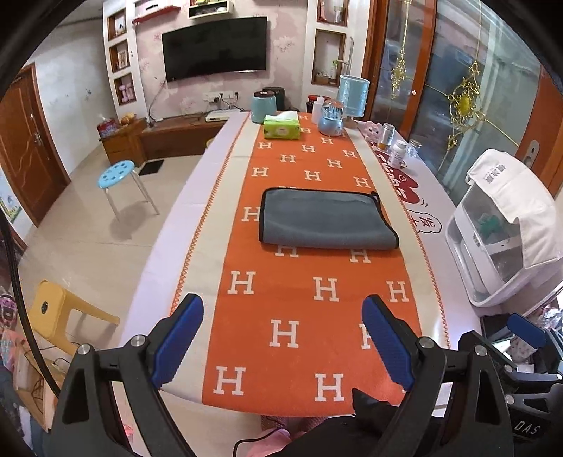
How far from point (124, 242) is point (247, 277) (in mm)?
1493

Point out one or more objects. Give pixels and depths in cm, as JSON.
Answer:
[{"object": "tissue box", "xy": [282, 127], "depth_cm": 71.3}, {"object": "grey towel", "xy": [326, 220], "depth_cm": 46.5}, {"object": "orange runner", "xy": [306, 316], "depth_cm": 34.1}]

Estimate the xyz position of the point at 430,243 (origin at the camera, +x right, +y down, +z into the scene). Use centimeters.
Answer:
(38.2, 1.4, 45.5)

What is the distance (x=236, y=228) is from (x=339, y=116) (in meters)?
0.635

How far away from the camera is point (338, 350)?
0.995 ft

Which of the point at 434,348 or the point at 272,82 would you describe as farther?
the point at 272,82

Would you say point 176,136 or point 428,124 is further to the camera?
point 176,136

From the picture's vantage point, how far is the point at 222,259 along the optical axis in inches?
16.07

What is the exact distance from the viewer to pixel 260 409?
0.791ft

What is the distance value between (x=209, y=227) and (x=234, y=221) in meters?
0.058

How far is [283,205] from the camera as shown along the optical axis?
49.2 centimetres

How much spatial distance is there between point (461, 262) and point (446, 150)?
1.707 feet

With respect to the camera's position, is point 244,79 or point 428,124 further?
point 244,79

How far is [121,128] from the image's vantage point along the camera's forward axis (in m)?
1.692

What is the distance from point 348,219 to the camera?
0.471 meters

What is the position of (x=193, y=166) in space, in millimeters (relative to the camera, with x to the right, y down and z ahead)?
(-875, -724, 1968)

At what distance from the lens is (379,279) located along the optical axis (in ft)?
1.275

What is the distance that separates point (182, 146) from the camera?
199.4 cm
